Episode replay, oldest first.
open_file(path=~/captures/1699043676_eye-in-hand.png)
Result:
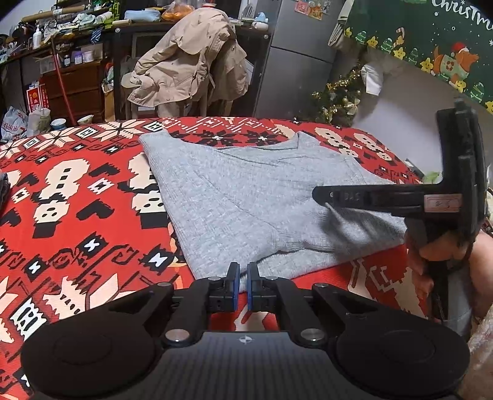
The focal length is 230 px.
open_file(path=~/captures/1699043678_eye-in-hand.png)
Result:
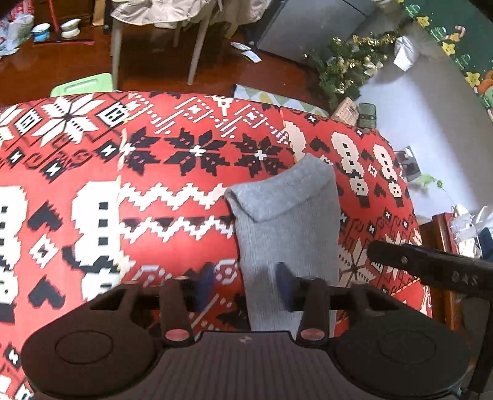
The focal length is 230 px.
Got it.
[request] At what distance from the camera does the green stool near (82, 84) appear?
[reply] It's about 37.7 cm away.
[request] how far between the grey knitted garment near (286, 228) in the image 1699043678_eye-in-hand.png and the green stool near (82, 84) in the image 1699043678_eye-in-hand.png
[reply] roughly 56.1 cm
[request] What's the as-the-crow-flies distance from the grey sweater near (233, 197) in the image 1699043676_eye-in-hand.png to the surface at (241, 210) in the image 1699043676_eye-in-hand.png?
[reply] Somewhere around 2.0 cm.
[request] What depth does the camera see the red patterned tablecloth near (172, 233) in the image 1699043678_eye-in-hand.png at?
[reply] Close to 21.4 cm.
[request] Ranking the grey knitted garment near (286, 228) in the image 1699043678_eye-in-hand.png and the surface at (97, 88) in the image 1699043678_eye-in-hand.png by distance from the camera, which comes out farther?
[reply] It would be the surface at (97, 88) in the image 1699043678_eye-in-hand.png.
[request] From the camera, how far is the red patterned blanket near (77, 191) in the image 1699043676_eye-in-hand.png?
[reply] It's 22.3 cm away.
